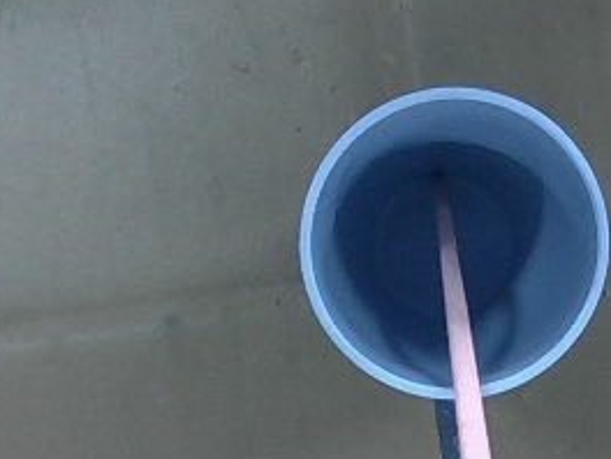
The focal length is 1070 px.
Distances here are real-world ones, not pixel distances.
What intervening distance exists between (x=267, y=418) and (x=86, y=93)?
0.128 meters

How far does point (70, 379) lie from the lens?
1.266 ft

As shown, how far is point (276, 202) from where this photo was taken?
0.381m

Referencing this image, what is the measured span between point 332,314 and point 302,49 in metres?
0.136

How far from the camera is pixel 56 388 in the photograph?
1.267 feet

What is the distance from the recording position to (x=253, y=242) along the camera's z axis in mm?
381

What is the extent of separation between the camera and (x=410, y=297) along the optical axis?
14.63 inches

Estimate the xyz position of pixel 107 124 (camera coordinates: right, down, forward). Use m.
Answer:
(-0.067, -0.036, 0.389)

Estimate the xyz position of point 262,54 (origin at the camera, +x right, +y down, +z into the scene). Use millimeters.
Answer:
(-14, -60, 384)

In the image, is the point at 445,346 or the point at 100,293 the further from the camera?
the point at 100,293

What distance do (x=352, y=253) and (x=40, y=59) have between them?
0.132m

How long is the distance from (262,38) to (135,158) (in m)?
0.061

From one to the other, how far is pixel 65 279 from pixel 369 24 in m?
0.138

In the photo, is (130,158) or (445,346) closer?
(445,346)

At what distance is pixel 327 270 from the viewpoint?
0.977ft

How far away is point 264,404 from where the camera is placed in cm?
37.8

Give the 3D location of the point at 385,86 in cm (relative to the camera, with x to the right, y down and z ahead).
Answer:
(2.8, -5.0, 37.9)

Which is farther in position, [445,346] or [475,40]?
[475,40]

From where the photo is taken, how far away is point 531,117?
26.8cm

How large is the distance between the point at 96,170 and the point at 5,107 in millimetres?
37

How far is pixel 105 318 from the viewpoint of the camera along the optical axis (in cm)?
38.5
